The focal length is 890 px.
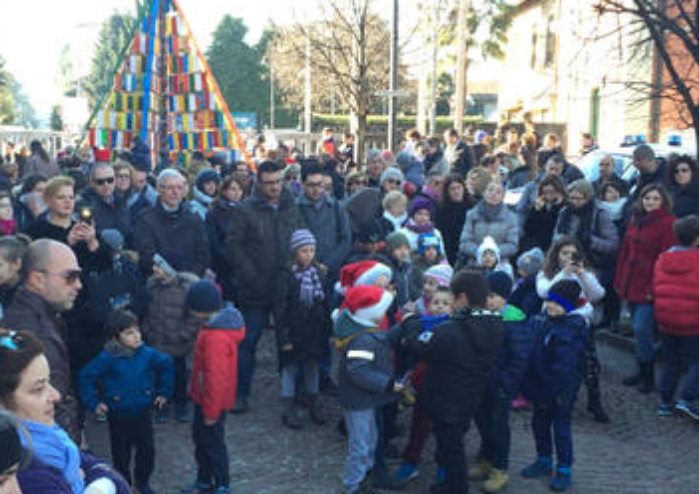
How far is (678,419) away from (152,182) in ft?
22.0

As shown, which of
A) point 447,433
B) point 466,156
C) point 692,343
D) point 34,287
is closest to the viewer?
point 34,287

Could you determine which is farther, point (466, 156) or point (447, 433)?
point (466, 156)

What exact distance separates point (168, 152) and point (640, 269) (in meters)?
6.84

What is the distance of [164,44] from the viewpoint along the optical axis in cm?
1258

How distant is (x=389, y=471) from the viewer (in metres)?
6.36

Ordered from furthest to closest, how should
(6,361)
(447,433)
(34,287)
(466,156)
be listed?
(466,156)
(447,433)
(34,287)
(6,361)

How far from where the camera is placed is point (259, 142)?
21.4 m

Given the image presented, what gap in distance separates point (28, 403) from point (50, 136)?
27145 mm

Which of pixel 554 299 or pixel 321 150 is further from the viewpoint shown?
pixel 321 150

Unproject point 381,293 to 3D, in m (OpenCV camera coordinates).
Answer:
(0.20, 0.31, 5.84)

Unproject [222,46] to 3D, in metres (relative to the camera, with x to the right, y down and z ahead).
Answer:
(-10.00, -15.63, 69.59)

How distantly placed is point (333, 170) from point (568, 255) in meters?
7.82

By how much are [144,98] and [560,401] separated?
8.38 metres

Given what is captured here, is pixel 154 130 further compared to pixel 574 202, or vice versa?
pixel 154 130

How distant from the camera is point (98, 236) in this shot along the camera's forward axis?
6948 mm

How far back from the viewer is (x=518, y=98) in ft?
138

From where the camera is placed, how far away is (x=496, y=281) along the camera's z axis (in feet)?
20.4

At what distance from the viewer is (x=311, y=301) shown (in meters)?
7.31

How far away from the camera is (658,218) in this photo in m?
8.65

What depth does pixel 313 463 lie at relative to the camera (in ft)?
21.3

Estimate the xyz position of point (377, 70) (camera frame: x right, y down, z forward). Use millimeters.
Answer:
(1061, -6934, 35567)

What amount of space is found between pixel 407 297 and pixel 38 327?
3.82 meters
